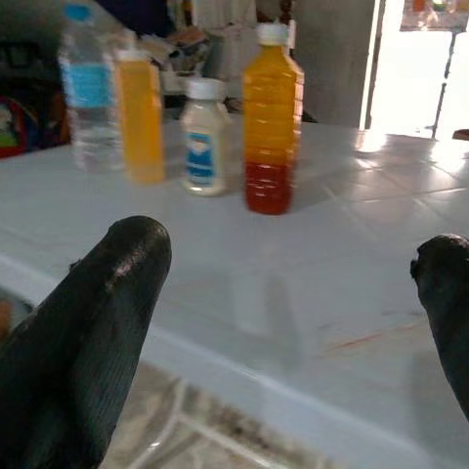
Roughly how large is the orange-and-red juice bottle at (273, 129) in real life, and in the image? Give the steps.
Real size ≈ 19.3 cm
Opposite edges: (273, 22), (273, 214)
Size in the image = 214 - 22 = 192 px
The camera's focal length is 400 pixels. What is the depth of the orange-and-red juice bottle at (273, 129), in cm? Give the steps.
Depth = focal length × real size / size in the image = 400 × 19.3 / 192 = 40.2 cm
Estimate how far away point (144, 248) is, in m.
0.088
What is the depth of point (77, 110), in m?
0.519
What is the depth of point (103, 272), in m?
0.073
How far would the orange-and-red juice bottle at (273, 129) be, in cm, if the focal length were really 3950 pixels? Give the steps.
Depth = focal length × real size / size in the image = 3950 × 19.3 / 192 = 397.1 cm
